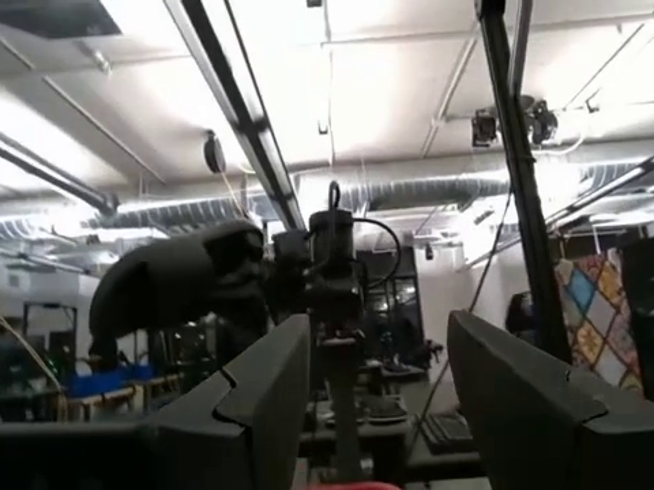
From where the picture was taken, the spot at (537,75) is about 3.25 m away.
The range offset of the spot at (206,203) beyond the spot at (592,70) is 1.29 m.
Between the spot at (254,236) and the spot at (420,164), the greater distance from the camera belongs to the spot at (420,164).
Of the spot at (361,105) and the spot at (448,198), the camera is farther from the spot at (448,198).
